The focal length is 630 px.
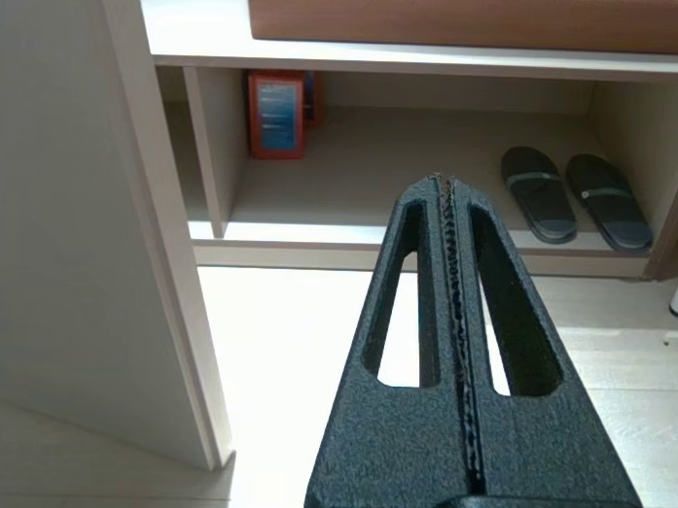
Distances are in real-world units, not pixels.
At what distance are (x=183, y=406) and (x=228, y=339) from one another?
0.258 m

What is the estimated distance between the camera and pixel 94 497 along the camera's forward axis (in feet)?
2.822

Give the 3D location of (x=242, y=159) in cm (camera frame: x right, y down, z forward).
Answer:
(-18.8, -18.7, 125.0)

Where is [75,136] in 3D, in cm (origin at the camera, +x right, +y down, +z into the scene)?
(-22.4, -10.1, 54.7)

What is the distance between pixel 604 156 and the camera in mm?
1273

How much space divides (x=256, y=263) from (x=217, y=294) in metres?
0.098

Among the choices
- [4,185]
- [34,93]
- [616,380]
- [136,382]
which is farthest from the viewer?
[616,380]

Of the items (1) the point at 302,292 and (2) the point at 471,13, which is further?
(1) the point at 302,292

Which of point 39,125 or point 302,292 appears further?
point 302,292

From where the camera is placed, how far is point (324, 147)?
4.361ft

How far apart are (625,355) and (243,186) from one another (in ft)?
2.488

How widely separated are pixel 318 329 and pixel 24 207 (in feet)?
1.708

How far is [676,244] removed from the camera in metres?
1.115

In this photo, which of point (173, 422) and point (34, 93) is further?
point (173, 422)

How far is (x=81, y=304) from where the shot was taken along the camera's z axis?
2.352ft

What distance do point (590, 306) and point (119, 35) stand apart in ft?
2.847

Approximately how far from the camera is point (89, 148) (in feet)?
1.804

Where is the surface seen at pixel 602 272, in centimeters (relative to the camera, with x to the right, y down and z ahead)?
(47.7, 3.3, 110.6)

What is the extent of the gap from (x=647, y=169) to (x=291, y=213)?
2.152ft

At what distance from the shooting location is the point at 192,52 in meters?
0.908

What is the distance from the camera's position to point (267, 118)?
1.247m

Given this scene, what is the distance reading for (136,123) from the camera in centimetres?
53.1

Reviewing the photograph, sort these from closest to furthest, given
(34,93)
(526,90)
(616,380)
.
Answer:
(34,93), (616,380), (526,90)
